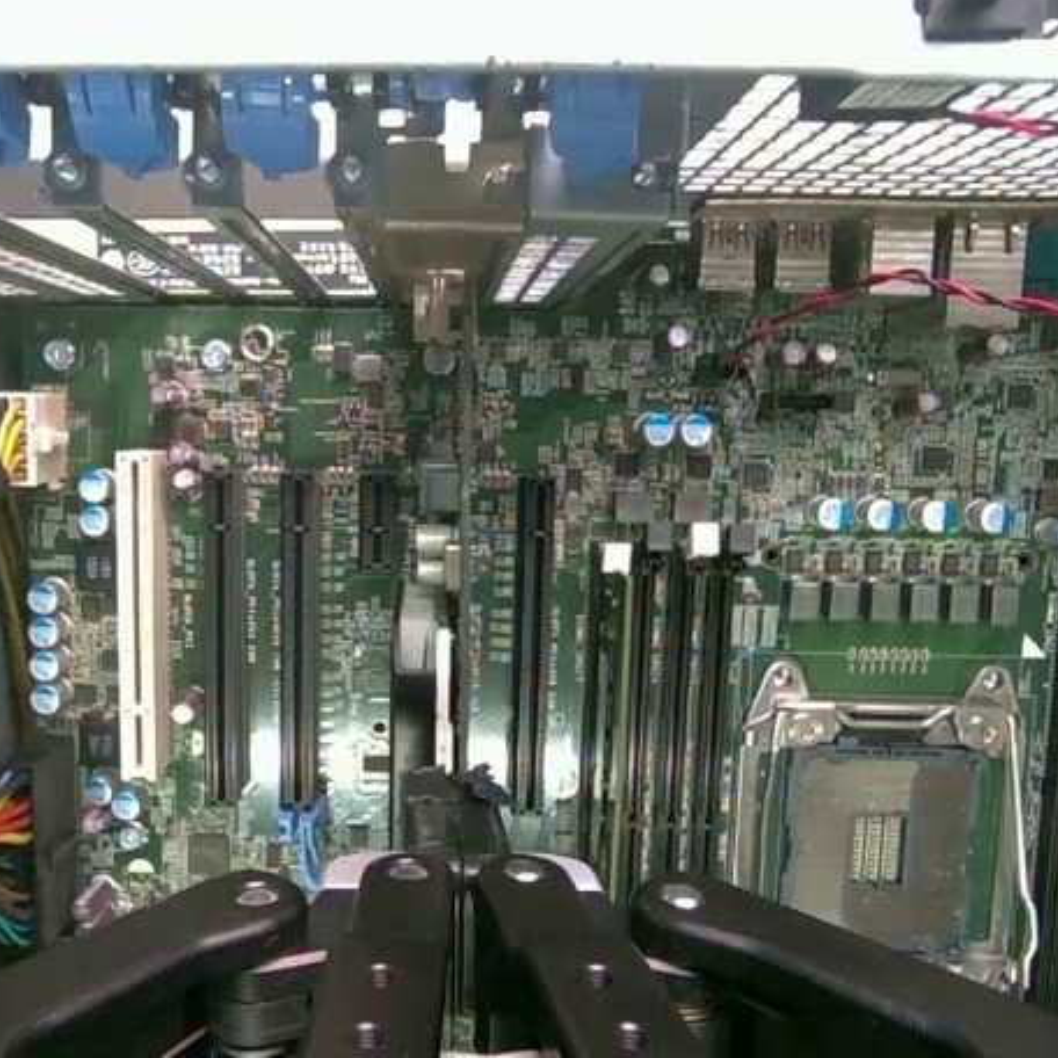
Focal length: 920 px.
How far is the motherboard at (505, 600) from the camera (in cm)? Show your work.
Physical span ≈ 27.4 cm
Edge pixels: (30, 558), (1056, 649)
Span in the image = sqrt((1056 - 30)^2 + (649 - 558)^2) = 1030 px
Depth = focal length * physical span / span in the image = 920 * 27.4 / 1030 = 24.5 cm
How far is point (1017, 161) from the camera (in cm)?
16.4
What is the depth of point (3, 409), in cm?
21.7
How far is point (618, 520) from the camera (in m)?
0.236
